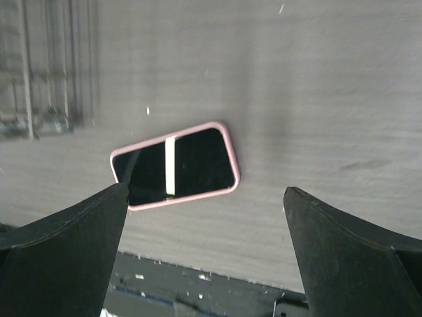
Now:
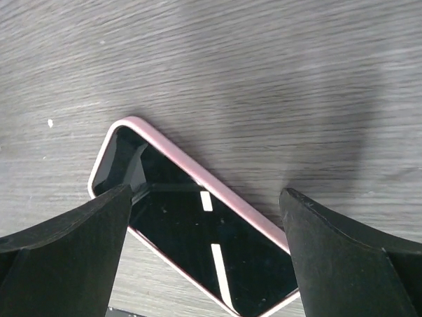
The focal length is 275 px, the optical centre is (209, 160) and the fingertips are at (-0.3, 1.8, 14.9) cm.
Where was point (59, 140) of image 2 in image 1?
[150, 123]
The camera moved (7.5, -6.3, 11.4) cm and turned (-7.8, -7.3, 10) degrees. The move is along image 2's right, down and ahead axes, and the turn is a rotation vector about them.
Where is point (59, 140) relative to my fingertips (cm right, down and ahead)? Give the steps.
In image 1: (150, 123)
Lens distortion: small
Corrected for the turn = (150, 123) rotated by (7.8, 7.3, -10) degrees = (176, 93)
Shift in x = 176 - 59 = 117 px
Pixels from centre = 176 - 209 = -33 px
Depth = (focal length * move right - pixels from centre * move ahead) / shift = (275 * 7.5 - (-33) * 11.4) / 117 = (2062.5 - (-376.2)) / 117 = 2438.7 / 117 = 20.8 cm
Right of the camera = (x - centre x) * depth / focal length = (59 - 209) * 20.8 / 275 = -11.3 cm
Down from the camera = (y - centre y) * depth / focal length = (140 - 160) * 20.8 / 275 = -1.5 cm
From the fingertips = (right, down, depth) - fingertips = (-11.3, -1.5, 20.8) - (-0.3, 1.8, 14.9) = (-11.0, -3.3, 5.9) cm
Between the fingers? no
